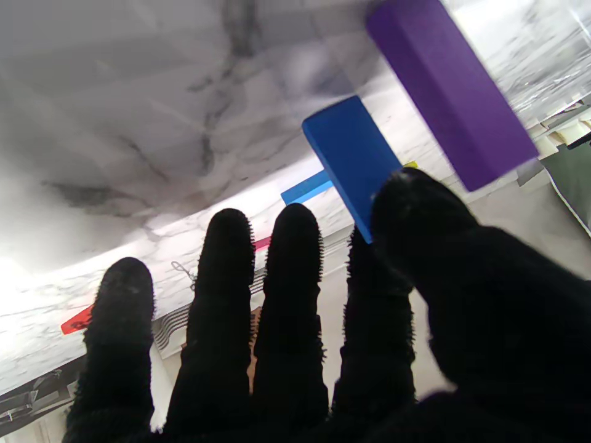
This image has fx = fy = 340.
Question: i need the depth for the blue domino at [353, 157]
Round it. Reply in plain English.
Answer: Depth: 9 cm.

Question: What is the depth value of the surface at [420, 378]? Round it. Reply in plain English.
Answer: It's 70 cm away.

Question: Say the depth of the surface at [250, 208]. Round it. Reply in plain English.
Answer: It's about 18 cm away.

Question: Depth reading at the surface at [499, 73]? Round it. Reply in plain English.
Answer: That's 17 cm.

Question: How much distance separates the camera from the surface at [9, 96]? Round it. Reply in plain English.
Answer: 5 cm, roughly.

